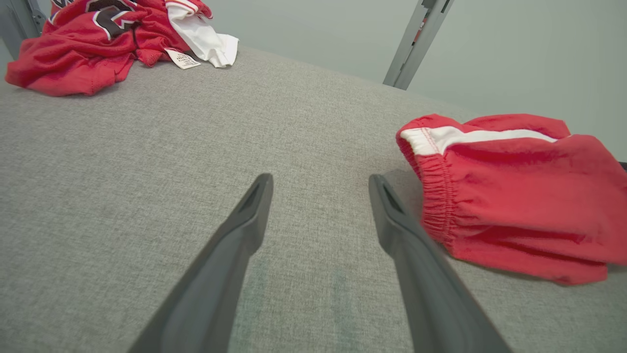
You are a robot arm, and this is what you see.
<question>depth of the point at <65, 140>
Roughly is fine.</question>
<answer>It's about 7 inches away.</answer>
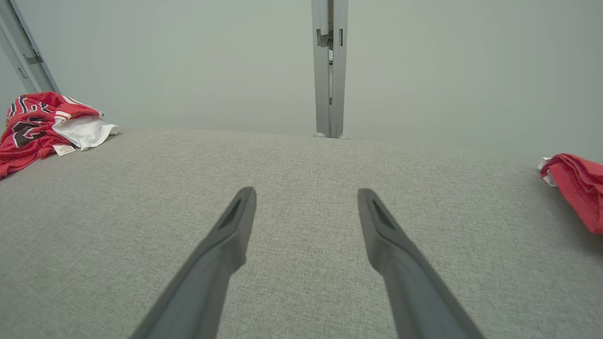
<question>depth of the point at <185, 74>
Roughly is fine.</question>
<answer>It's about 29 inches away.</answer>
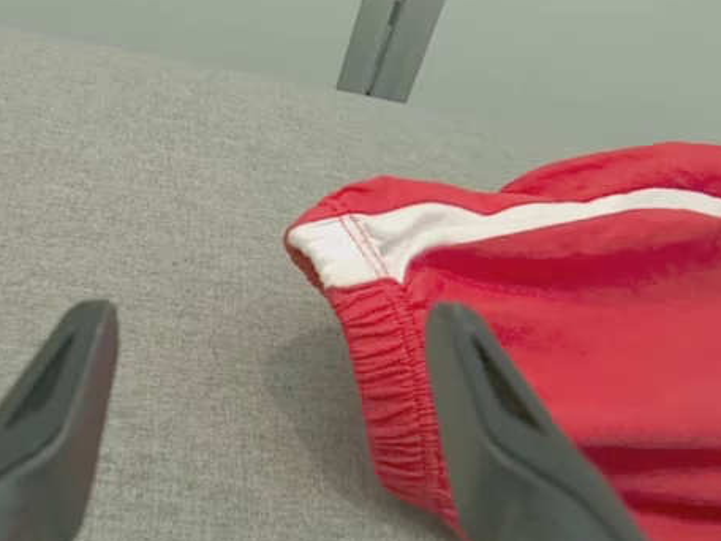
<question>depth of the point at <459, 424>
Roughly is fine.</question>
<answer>It's about 4 inches away.</answer>
